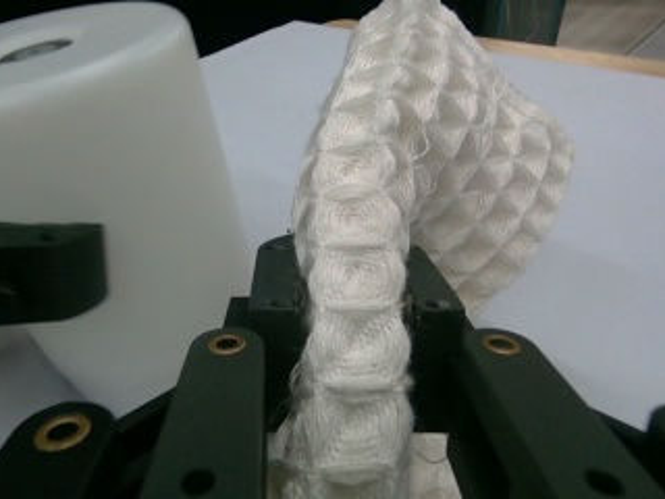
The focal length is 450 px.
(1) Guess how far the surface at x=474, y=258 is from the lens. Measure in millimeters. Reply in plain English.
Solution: The camera is separated from the surface at x=474, y=258 by 141 millimeters.
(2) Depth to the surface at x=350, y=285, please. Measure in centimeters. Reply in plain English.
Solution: Seen from the camera, the surface at x=350, y=285 lies at a depth of 7.5 centimeters.
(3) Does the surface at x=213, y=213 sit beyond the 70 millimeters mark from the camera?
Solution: Yes
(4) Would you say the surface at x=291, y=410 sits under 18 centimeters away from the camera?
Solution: Yes
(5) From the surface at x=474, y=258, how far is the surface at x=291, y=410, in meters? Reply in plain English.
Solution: The vector from the surface at x=474, y=258 to the surface at x=291, y=410 has a length of 0.086 meters.
